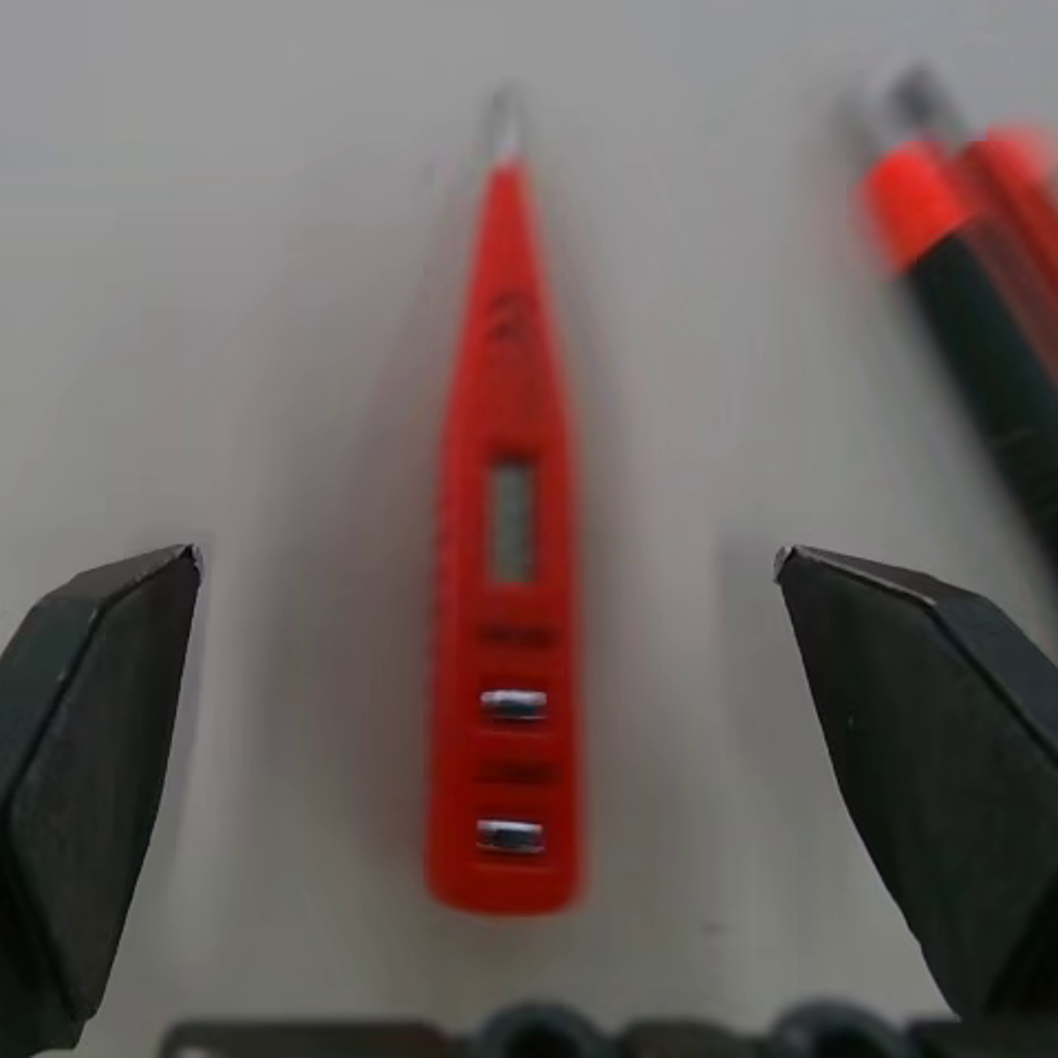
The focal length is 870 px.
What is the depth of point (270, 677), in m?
0.104
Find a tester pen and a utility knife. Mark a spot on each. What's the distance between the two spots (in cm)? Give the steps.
Tester pen: pixel (505, 554), depth ≈ 10.2 cm
Utility knife: pixel (1019, 375), depth ≈ 12.0 cm
Offset across the image ≈ 7.8 cm
Depth offset = 12.0 − 10.2 = 1.8 cm
Total distance = √(offset across the image² + depth offset²) = √(7.8² + 1.8²) = 8.0 cm
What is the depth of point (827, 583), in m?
0.092
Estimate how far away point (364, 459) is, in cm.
11.4
